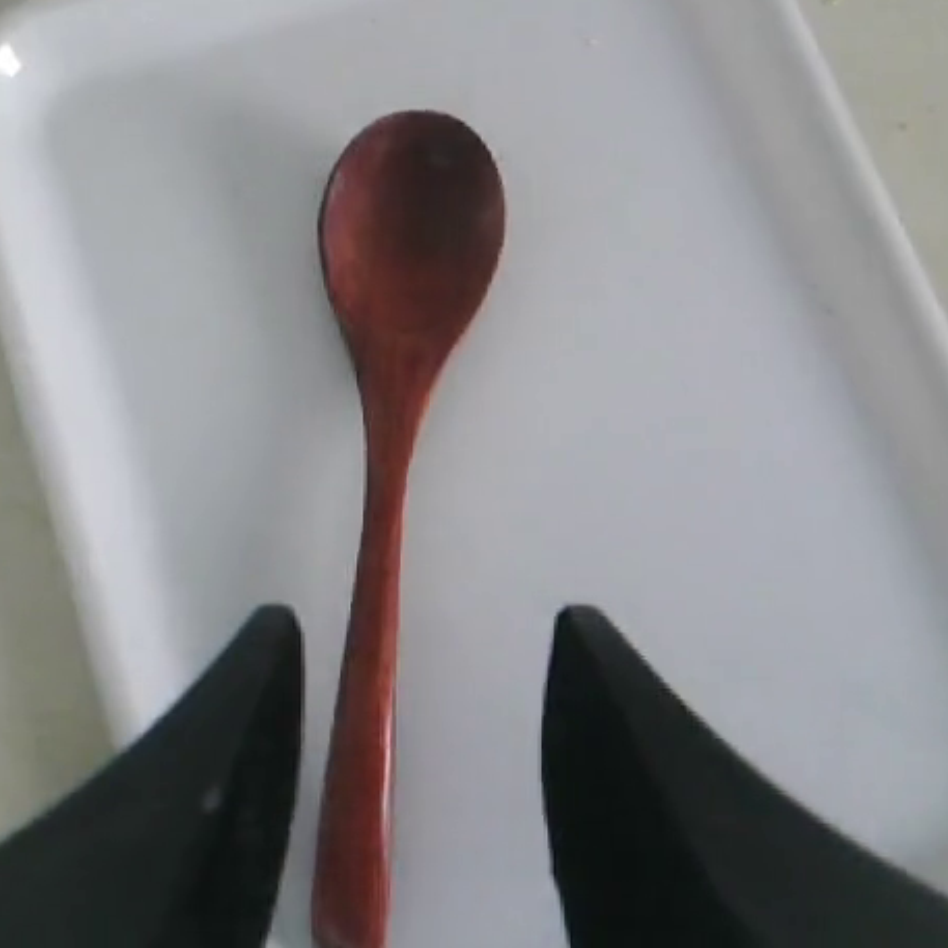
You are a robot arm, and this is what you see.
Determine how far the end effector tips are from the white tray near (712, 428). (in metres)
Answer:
Approximately 0.131 metres
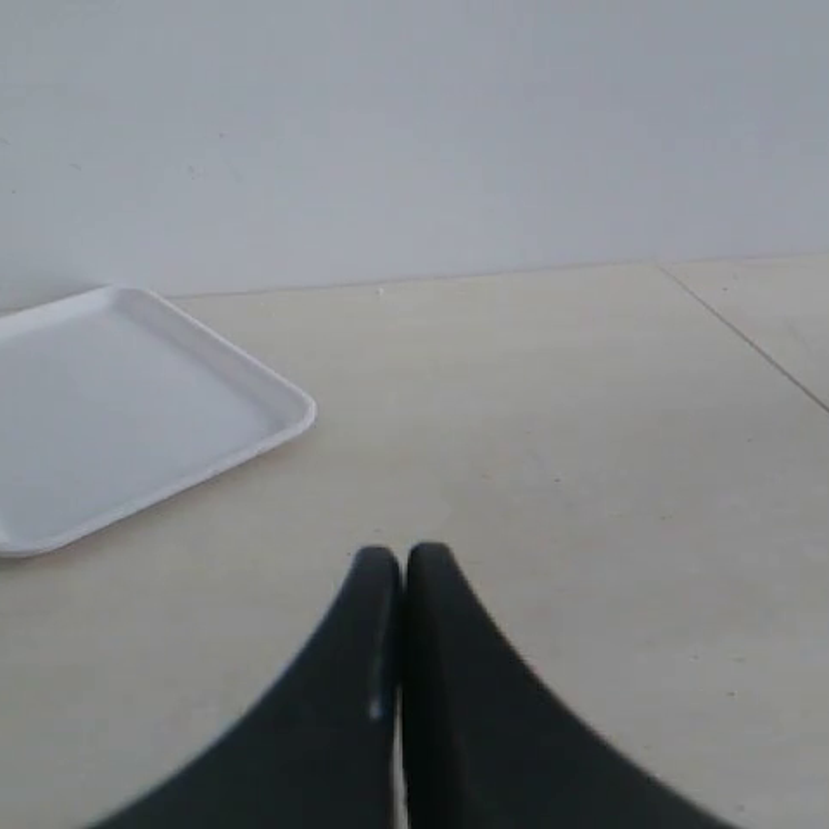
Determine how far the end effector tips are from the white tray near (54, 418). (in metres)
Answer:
Approximately 0.450 metres
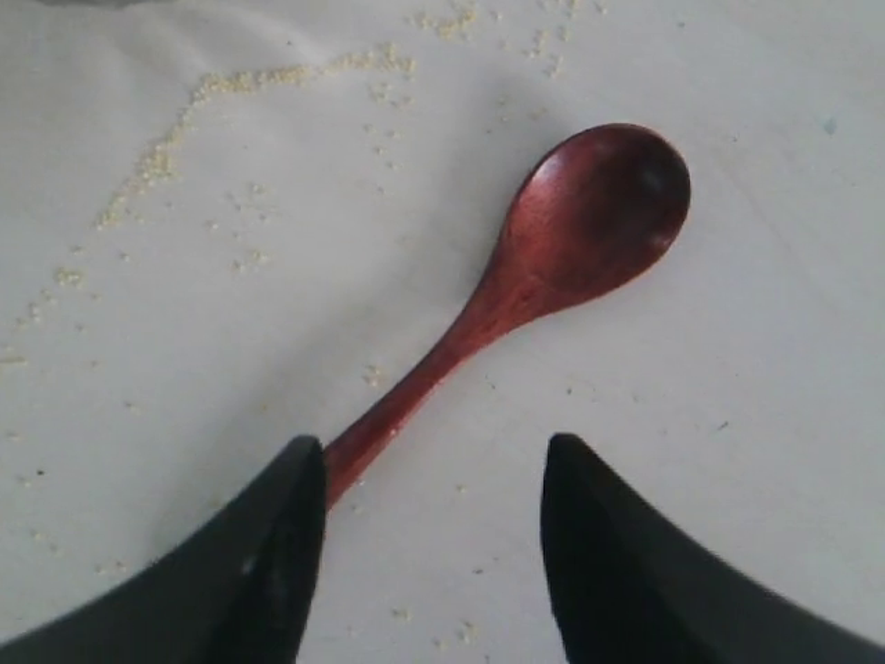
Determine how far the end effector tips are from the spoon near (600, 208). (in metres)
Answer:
Approximately 0.105 metres
